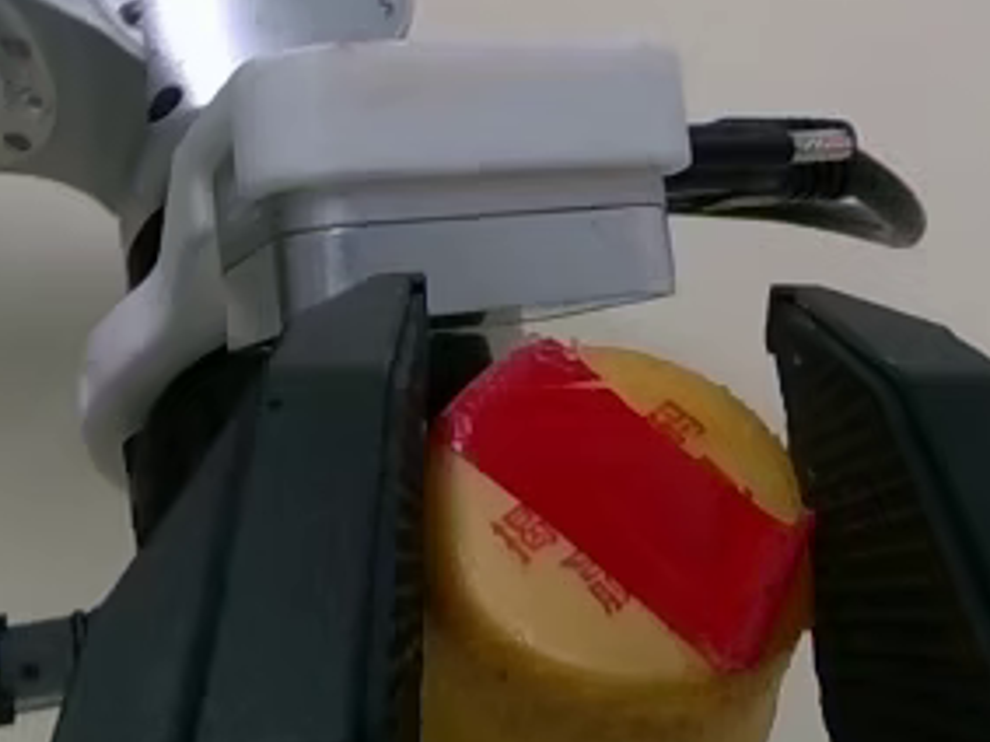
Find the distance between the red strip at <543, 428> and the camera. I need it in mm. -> ~88 millimetres
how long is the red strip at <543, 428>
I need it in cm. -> ~2.3 centimetres
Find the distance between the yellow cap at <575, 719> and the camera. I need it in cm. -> ~8.1 centimetres
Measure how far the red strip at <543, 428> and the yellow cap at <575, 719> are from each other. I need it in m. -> ~0.018 metres
